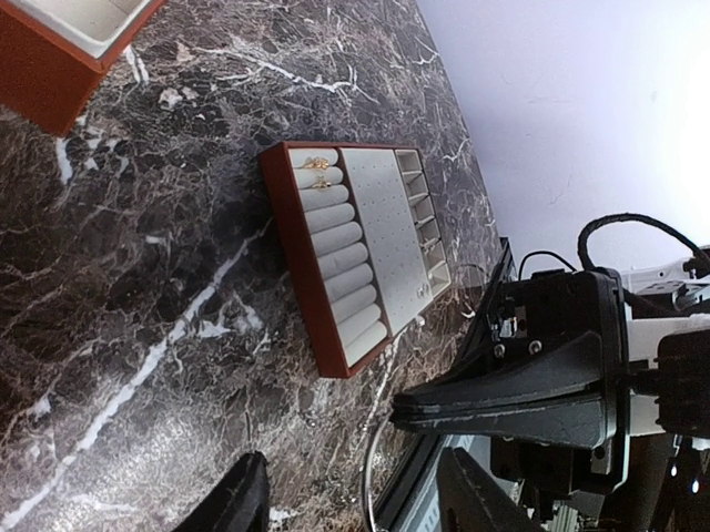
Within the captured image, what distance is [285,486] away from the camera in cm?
20.9

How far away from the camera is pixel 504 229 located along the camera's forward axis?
30.32 inches

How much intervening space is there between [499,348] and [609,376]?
5.3 centimetres

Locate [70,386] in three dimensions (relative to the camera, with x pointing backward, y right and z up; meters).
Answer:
(-0.125, -0.115, -0.050)

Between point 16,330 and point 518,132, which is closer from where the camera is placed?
point 16,330

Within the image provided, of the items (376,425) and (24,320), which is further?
(376,425)

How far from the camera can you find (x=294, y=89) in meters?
0.273

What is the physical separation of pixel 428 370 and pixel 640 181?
0.603 meters

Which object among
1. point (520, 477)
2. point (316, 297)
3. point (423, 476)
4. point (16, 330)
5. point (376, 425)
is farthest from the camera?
point (423, 476)

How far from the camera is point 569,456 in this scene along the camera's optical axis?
139mm

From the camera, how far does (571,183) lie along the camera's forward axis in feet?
2.165

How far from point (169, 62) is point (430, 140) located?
38.4 cm

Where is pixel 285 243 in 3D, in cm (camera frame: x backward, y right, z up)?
(-23.9, -3.8, 1.5)

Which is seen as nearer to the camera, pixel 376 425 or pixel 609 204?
pixel 376 425

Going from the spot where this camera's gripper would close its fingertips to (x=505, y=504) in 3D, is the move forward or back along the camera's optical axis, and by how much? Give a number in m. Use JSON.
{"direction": "back", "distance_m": 0.030}

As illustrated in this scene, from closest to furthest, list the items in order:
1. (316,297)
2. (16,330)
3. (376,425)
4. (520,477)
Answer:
(16,330) < (520,477) < (316,297) < (376,425)

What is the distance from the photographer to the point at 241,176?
221 millimetres

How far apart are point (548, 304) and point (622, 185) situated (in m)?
0.662

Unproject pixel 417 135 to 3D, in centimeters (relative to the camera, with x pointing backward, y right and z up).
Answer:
(-45.6, 9.1, 16.6)

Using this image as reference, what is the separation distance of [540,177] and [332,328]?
646mm

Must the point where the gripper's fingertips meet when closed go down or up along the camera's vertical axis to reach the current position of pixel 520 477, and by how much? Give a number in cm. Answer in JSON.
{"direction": "down", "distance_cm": 4.8}

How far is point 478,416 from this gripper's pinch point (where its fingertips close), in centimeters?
4.9

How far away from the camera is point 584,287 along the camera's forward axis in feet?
0.456

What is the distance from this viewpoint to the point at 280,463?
0.209m

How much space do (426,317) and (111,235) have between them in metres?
0.317

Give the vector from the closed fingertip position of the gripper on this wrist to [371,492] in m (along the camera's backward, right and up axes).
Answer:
(-0.181, 0.018, -0.129)

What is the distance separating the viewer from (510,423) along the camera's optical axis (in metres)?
0.117
